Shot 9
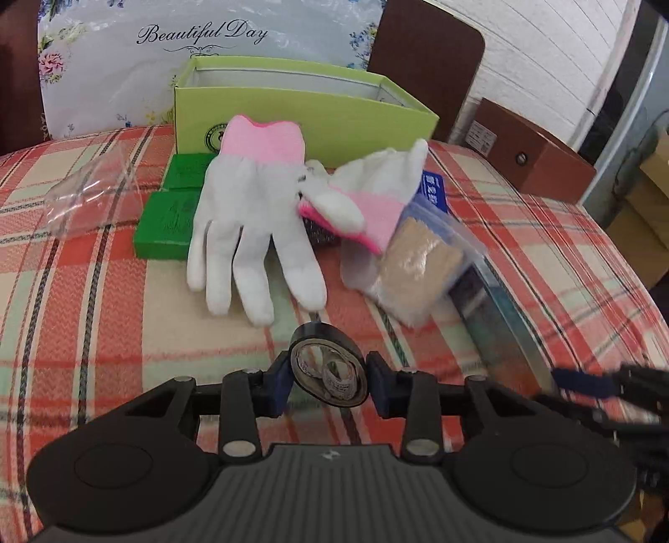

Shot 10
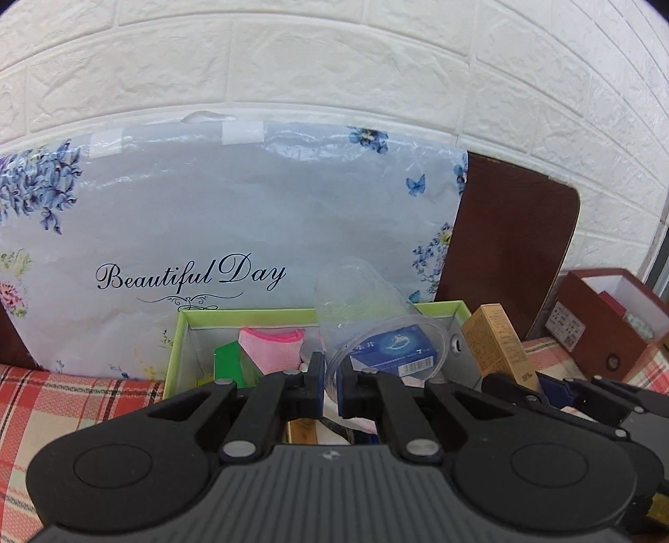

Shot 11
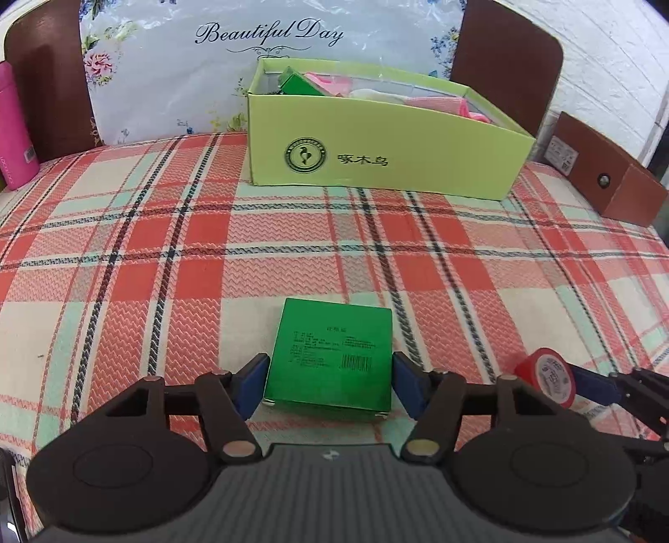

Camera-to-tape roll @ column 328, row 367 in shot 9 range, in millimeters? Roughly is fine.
About 134 mm.
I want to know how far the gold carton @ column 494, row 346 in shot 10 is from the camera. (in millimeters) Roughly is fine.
About 189 mm.
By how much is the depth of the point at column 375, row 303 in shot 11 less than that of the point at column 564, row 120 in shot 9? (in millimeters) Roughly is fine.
372 mm.
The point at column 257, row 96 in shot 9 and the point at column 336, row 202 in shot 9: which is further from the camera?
The point at column 257, row 96 in shot 9.
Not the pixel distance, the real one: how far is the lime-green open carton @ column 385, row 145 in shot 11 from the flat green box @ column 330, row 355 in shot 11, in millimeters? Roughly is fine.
About 188 mm.
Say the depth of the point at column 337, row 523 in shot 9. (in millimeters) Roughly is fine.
About 40 mm.
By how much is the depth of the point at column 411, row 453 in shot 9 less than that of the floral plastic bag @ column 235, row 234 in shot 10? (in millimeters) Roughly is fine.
169 mm.
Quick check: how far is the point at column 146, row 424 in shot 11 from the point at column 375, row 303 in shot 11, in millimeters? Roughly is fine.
About 157 mm.
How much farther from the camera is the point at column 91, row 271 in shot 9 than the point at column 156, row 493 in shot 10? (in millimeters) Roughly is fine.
138 mm.
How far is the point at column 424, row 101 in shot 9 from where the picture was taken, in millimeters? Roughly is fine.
About 446 mm.
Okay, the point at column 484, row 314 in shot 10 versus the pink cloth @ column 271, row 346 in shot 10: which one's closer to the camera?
The point at column 484, row 314 in shot 10.
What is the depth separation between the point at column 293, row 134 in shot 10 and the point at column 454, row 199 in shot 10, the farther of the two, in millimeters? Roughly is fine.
About 53 mm.
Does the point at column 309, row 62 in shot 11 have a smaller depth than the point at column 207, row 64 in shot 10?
No.
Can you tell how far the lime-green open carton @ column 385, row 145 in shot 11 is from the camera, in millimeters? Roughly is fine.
About 245 mm.
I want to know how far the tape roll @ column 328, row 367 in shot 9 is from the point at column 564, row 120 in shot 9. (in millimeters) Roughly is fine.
About 900 mm.
